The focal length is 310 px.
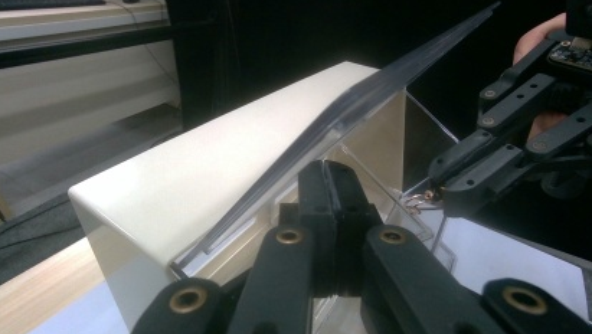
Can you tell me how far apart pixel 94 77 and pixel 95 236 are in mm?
1529

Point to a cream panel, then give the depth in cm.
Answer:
[225, 159], 15.4 cm

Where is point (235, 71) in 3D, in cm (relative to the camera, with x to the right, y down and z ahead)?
(-25.3, -40.0, 130.2)

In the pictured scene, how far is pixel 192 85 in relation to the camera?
136.6 cm

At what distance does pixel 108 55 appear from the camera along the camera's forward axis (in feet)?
4.544

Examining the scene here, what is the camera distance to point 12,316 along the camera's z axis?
34.0 cm

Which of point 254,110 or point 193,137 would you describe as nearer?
point 193,137

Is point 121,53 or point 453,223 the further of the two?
point 121,53

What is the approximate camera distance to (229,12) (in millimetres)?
1193

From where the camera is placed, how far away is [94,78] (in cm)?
136.1

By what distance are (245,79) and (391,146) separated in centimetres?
106.9

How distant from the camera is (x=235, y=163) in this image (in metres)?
0.152

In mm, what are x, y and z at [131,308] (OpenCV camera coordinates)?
(-76, 65, 142)

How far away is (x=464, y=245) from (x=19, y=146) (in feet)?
5.008

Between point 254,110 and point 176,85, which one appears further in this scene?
point 176,85

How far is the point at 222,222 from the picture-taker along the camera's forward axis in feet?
0.332

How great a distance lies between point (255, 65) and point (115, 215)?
1167mm

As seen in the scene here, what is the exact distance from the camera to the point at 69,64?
4.115ft
